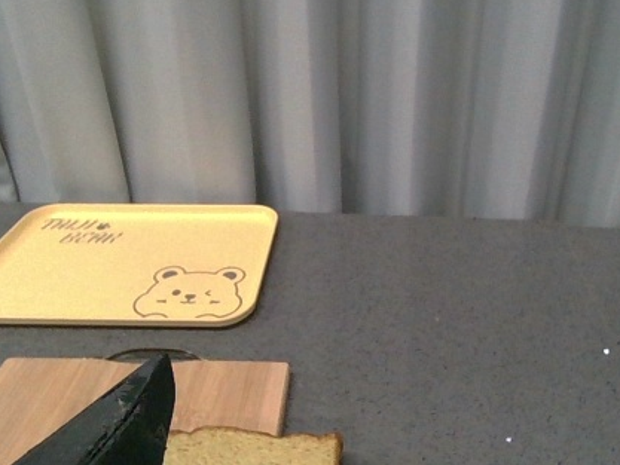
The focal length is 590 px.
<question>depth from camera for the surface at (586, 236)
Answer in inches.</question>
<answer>26.9 in</answer>
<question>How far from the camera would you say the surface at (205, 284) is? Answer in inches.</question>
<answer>24.3 in</answer>
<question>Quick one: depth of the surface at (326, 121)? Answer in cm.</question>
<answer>69.0 cm</answer>
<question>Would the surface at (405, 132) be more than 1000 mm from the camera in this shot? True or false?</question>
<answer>false</answer>
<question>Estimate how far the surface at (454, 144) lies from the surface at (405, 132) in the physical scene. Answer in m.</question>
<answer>0.071 m</answer>
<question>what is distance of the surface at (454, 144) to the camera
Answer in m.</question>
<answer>0.712 m</answer>
